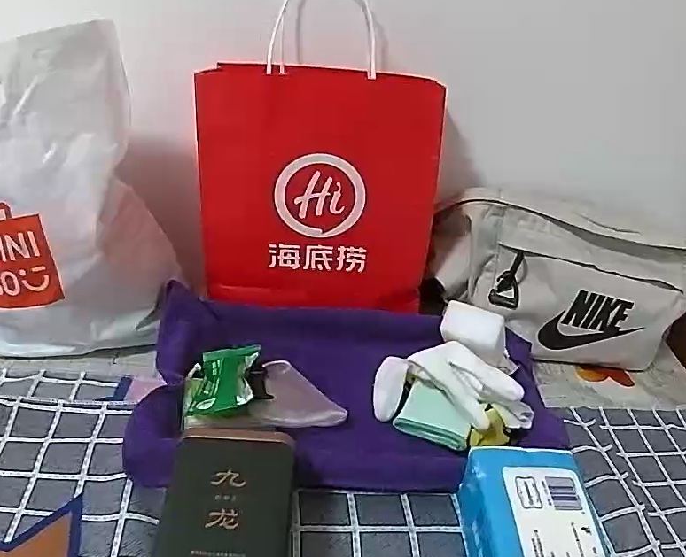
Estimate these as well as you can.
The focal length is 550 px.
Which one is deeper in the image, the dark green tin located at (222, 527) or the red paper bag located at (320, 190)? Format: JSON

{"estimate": "red paper bag"}

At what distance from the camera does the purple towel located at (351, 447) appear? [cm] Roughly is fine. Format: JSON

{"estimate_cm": 41}

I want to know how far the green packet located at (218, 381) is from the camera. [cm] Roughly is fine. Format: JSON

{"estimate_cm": 43}

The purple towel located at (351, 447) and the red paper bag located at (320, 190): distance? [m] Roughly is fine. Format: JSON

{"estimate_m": 0.24}

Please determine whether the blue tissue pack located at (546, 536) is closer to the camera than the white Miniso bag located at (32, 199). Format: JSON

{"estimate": true}

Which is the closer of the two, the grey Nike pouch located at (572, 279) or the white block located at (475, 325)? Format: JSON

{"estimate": "white block"}

